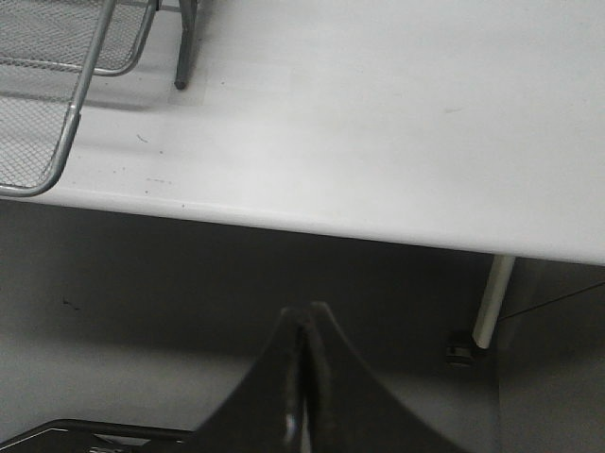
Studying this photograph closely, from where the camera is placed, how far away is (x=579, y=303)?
2.141 ft

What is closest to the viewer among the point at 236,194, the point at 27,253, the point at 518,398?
the point at 236,194

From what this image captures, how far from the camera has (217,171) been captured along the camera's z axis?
0.39m

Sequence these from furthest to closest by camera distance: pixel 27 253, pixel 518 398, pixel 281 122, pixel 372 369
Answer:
pixel 27 253 → pixel 372 369 → pixel 518 398 → pixel 281 122

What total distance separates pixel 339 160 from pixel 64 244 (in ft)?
3.05

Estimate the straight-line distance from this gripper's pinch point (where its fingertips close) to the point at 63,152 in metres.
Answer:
0.22

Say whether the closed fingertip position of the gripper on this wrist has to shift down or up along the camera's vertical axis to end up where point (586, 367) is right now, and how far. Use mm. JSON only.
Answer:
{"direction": "down", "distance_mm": 169}

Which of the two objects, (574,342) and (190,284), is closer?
(574,342)

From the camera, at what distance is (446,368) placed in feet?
3.36

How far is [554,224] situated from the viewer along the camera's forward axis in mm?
383

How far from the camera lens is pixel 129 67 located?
0.36 m

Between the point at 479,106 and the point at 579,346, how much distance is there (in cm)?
41.6

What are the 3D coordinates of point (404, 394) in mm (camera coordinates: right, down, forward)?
(224, 386, 1007)

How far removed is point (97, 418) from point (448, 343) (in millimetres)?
767

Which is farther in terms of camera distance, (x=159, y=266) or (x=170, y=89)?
(x=159, y=266)

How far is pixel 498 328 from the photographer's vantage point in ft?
3.18

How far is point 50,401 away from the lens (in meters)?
0.99

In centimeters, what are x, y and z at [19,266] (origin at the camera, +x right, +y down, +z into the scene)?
(-65.0, 11.8, 109.0)

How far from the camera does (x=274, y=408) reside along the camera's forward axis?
7.0 centimetres

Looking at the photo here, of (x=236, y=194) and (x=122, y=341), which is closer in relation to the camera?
(x=236, y=194)

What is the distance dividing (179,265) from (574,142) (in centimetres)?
87.8

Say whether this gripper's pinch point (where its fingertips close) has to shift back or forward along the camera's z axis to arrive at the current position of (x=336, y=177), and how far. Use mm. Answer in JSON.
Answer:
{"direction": "forward", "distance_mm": 273}

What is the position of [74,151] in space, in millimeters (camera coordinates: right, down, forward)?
(-186, -53, 387)

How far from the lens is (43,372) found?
1010 mm

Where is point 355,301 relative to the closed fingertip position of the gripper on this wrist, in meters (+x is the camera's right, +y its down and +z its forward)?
(0.127, 0.167, 0.959)

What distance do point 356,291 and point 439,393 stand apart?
10.84 inches

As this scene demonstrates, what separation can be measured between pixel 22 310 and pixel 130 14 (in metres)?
0.89
